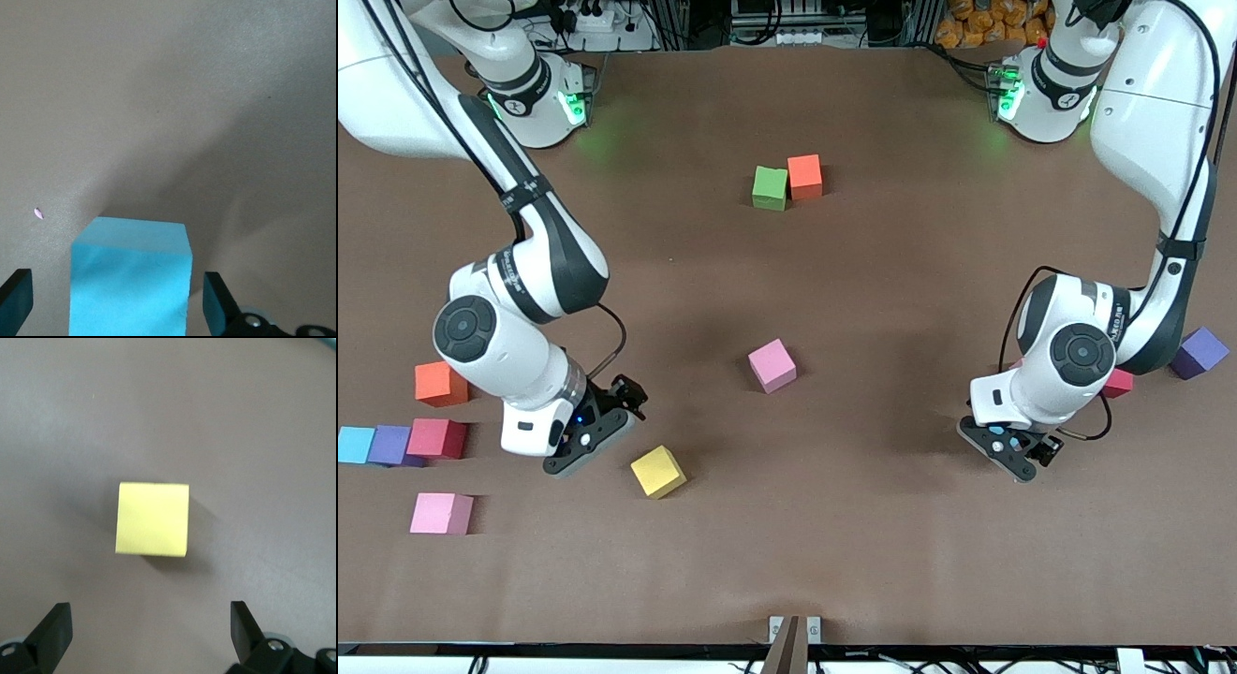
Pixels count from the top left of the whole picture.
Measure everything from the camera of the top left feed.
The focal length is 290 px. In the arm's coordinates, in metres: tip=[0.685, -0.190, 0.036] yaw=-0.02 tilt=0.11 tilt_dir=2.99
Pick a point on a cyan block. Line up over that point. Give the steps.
Cyan block: at (129, 282)
Going straight down, the gripper lands at: (118, 286)
Error right in the image ≈ 0.010 m
Error up in the image ≈ 0.011 m
Image right, in the arm's axes = (cos(yaw), sin(yaw)) = (cos(-0.02), sin(-0.02)) = (1.000, -0.020)
Image up, in the arm's axes = (-sin(yaw), cos(yaw)) = (0.020, 1.000)
Move = error right × image right + error up × image up = 0.010 × (1.000, -0.020) + 0.011 × (0.020, 1.000) = (0.010, 0.011) m
Target = tip + move = (0.685, -0.190) + (0.010, 0.011) = (0.695, -0.179) m
Length of the move = √(0.010² + 0.011²) = 0.015 m
Lined up before moving (within 0.02 m)? 0.015 < 0.02, so yes
